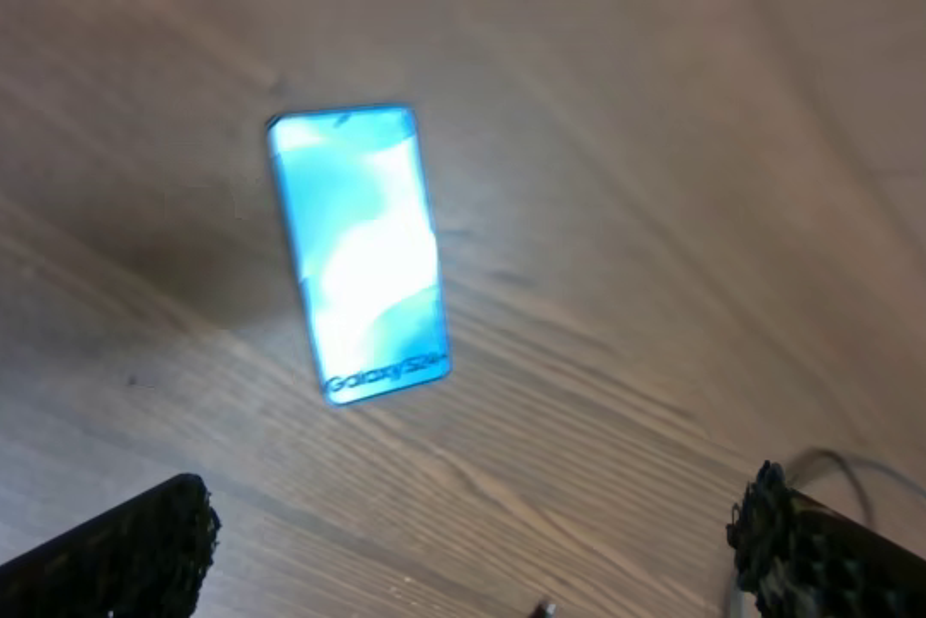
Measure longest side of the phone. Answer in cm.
15.5 centimetres
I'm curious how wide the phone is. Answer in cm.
7.7 centimetres
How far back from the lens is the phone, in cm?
29.0 centimetres
